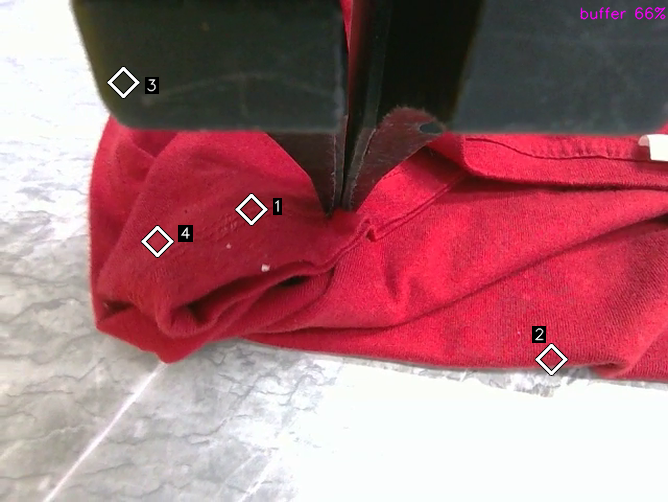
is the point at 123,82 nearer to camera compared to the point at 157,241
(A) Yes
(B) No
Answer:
(A) Yes
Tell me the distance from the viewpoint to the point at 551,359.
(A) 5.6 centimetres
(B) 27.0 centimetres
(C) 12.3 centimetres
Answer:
(C) 12.3 centimetres
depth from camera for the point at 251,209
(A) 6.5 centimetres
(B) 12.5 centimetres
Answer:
(B) 12.5 centimetres
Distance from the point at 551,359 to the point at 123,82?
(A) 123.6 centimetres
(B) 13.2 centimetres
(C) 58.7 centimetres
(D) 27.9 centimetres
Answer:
(B) 13.2 centimetres
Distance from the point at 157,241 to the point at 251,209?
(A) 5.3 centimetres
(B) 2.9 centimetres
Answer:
(B) 2.9 centimetres
